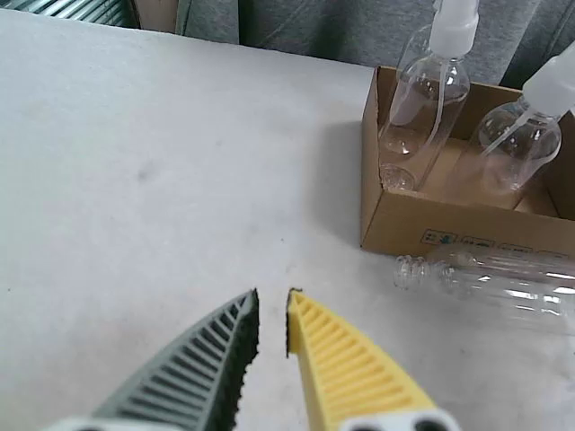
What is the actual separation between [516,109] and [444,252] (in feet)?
0.29

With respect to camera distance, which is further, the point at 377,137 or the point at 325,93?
the point at 325,93

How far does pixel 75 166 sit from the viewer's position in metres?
0.28

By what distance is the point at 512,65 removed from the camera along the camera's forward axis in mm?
447

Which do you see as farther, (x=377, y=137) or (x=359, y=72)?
(x=359, y=72)

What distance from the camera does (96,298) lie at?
212 millimetres

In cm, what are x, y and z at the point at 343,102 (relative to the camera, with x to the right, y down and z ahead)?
(5.0, -10.5, 37.5)

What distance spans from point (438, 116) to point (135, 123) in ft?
0.73

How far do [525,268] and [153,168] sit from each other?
0.828 ft

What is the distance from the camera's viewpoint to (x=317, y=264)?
243mm

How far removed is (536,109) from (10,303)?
10.92 inches

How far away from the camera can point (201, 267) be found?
9.17 inches

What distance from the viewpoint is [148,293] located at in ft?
0.71

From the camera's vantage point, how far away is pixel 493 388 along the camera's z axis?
0.672 ft

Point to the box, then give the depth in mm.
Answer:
(449, 229), 233 mm

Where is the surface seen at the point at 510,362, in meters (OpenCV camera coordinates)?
(0.117, 0.077, 0.215)

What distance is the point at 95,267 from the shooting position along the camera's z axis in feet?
0.74
